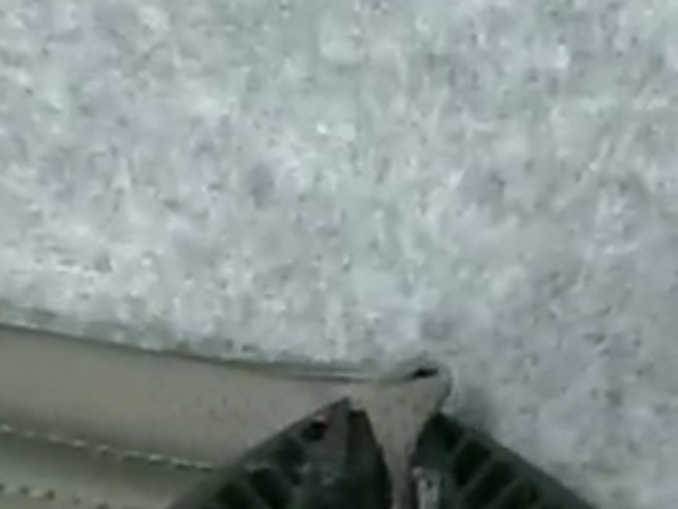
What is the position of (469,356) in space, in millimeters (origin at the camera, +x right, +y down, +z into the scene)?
(15, 12, 130)

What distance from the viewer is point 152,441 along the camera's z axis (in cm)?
13.0

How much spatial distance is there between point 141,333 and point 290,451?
24mm

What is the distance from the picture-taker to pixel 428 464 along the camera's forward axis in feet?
0.392

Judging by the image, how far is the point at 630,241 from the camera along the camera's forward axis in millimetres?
126

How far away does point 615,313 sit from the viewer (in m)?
0.128

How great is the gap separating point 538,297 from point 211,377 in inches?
1.47

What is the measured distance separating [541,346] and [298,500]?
34 mm

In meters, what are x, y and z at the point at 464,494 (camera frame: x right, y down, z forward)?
(0.012, 0.024, 0.114)

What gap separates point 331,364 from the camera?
13.1 centimetres

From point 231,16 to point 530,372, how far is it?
51 mm

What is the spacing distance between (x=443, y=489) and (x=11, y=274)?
0.177 ft

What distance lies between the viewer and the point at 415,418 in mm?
127

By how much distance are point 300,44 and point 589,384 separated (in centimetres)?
4.9

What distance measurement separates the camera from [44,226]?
0.132 meters

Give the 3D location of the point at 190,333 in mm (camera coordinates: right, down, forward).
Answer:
(-16, 9, 132)

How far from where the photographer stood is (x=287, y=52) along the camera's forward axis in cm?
12.7

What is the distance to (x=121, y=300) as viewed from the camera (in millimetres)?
132
